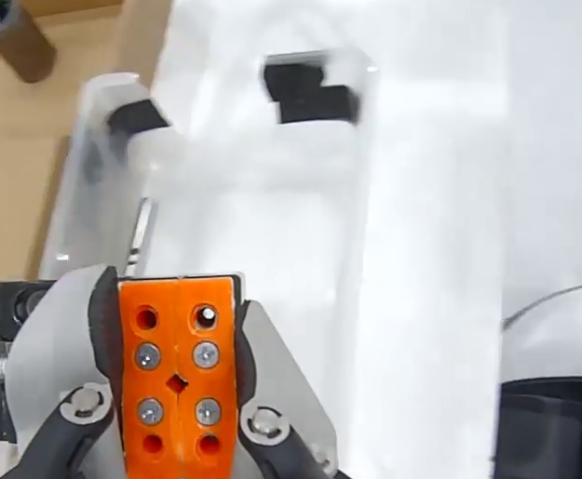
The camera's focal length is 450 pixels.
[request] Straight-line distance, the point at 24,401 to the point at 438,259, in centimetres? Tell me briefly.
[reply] The point at 24,401 and the point at 438,259 sit about 30.8 centimetres from each other.
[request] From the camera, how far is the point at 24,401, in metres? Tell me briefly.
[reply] Looking through the camera, the point at 24,401 is about 0.088 metres away.
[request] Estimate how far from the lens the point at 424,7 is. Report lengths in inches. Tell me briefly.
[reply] From the lens, the point at 424,7 is about 17.3 inches away.
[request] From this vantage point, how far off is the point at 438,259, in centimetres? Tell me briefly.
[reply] The estimated depth of the point at 438,259 from the camera is 35.0 centimetres.
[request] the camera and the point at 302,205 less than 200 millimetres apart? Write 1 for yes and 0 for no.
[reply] 0
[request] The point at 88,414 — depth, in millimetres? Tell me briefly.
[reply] Seen from the camera, the point at 88,414 lies at a depth of 82 millimetres.
